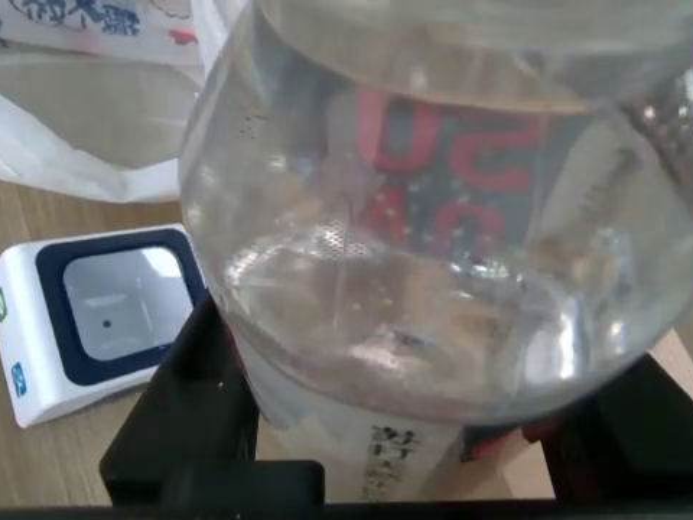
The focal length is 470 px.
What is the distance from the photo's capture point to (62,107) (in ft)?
1.22

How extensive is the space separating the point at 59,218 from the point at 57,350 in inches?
4.62

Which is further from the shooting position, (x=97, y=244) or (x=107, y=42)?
(x=107, y=42)

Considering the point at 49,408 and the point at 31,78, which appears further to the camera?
the point at 31,78

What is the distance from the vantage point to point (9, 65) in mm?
360

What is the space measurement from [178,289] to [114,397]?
0.274 ft

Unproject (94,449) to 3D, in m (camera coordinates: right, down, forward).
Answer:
(-0.162, 0.122, 0.301)

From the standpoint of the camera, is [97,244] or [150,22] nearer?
[97,244]

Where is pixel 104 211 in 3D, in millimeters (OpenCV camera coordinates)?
(-186, -37, 361)

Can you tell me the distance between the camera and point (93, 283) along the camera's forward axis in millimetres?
293

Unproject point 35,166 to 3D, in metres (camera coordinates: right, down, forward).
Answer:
(-0.190, -0.057, 0.284)

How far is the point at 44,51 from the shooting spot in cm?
38.3

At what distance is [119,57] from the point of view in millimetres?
421

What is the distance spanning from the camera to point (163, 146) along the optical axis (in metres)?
0.40

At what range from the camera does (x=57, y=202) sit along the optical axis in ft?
1.12

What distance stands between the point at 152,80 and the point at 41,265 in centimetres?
22.2

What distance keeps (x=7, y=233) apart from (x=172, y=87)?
0.18 meters

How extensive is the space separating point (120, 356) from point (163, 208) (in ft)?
0.47

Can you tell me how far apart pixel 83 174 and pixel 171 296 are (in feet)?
0.32

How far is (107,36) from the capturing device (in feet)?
1.36

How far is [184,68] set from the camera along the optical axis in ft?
1.36
